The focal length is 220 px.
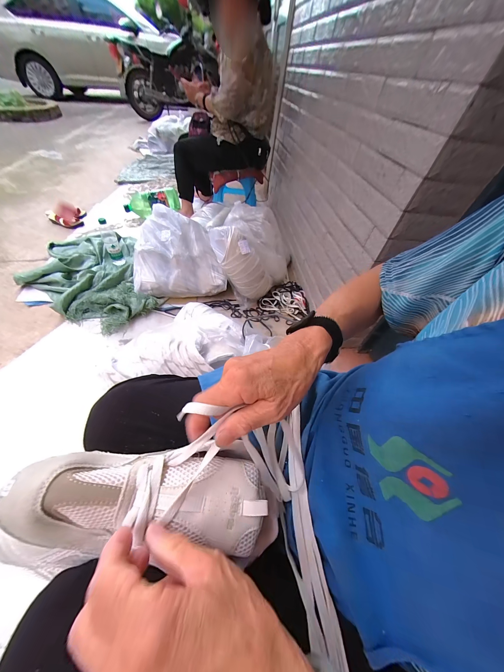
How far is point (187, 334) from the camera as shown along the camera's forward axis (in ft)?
2.321

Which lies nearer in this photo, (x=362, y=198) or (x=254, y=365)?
(x=254, y=365)

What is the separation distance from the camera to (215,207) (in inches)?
53.84

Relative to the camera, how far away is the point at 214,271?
3.392ft

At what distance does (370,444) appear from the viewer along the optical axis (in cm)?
21.3

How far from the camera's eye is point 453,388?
0.520ft

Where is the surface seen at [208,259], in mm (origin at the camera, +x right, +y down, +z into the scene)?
(-202, -355, 1044)

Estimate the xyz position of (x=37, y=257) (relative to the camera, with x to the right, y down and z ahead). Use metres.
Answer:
(-1.205, -0.439, 1.260)

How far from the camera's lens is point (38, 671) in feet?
0.476

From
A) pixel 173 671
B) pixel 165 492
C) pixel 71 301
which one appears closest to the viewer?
pixel 173 671

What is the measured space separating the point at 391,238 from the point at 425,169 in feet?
0.464

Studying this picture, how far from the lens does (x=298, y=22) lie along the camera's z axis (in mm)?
1247

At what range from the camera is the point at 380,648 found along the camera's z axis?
187 millimetres

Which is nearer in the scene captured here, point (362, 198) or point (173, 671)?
point (173, 671)

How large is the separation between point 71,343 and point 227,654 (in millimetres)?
1062

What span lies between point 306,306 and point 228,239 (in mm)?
461

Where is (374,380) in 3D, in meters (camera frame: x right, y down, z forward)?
(0.131, 0.048, 0.240)

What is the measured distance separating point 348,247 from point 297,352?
65.3 centimetres

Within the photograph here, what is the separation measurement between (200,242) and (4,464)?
0.973 meters

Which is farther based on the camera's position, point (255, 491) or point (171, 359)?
point (171, 359)

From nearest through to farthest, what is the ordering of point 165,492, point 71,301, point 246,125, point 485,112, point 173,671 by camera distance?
point 173,671
point 165,492
point 485,112
point 71,301
point 246,125

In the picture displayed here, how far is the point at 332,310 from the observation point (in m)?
0.265

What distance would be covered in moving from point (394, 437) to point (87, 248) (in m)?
1.536
